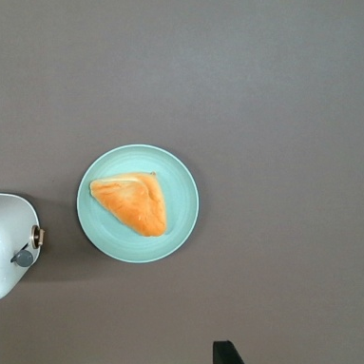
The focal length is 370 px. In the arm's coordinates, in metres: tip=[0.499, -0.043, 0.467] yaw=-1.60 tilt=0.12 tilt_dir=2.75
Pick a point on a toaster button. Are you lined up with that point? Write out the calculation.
Toaster button: pixel (23, 258)
Going straight down, the gripper lands at: (138, 180)
Gap right in the picture: about -0.154 m
Gap up in the picture: about -0.089 m
Picture right, in the arm's axes = (cos(yaw), sin(yaw)) = (cos(-1.60), sin(-1.60)) = (-0.029, -1.000)
Picture up, in the arm's axes = (-sin(yaw), cos(yaw)) = (1.000, -0.029)
Move = gap right * picture right + gap up * picture up = -0.154 * (-0.029, -1.000) + (-0.089) * (1.000, -0.029) = (-0.085, 0.157) m
Goal = tip + move = (0.499, -0.043) + (-0.085, 0.157) = (0.414, 0.114) m
Distance to move = sqrt((-0.085)^2 + 0.157^2) = 0.179 m
Lined up (within 0.02 m)? 0.179 >= 0.02, so no
